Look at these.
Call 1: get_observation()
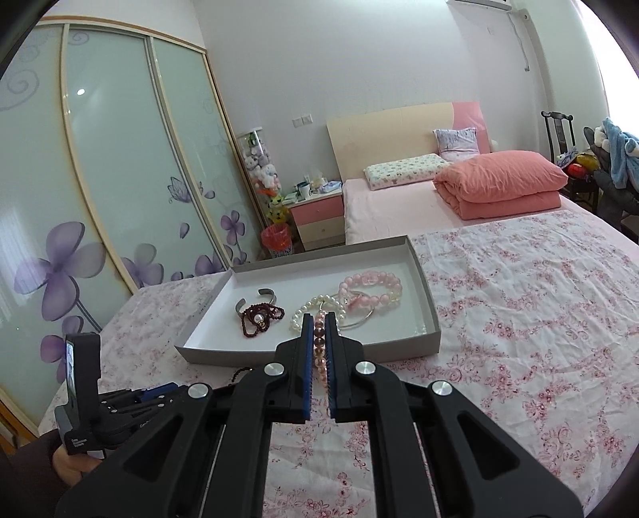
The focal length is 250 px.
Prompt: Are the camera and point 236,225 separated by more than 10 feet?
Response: no

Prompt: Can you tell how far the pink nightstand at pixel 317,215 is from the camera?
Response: 6.6 feet

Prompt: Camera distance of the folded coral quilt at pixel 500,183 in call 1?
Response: 2.8 feet

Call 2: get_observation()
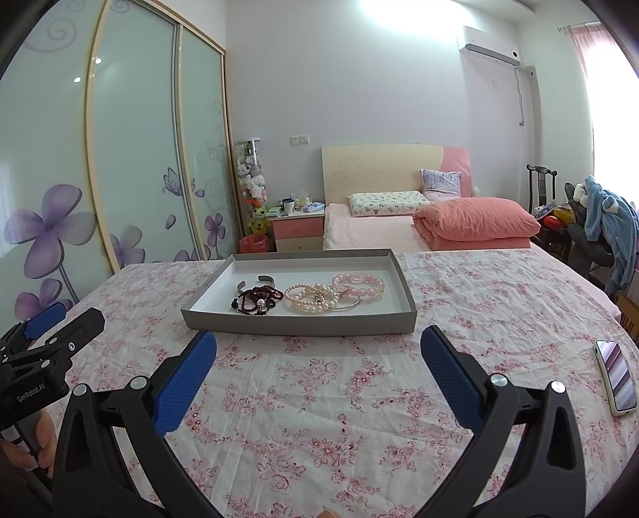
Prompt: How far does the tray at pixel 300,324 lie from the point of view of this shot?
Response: 1.0 feet

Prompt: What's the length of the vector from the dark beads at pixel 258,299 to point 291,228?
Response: 5.7 feet

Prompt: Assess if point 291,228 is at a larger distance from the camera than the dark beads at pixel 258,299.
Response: yes

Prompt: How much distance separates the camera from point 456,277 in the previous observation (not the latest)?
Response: 1.0 feet

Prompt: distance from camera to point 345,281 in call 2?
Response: 1.4 feet

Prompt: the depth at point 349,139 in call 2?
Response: 6.9 feet

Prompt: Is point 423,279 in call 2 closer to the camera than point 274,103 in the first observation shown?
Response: yes

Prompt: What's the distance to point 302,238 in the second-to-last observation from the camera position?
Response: 7.0 feet

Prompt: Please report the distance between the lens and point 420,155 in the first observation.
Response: 6.3 feet

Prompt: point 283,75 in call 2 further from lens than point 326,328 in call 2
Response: yes

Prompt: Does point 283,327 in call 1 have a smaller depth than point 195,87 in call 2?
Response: yes

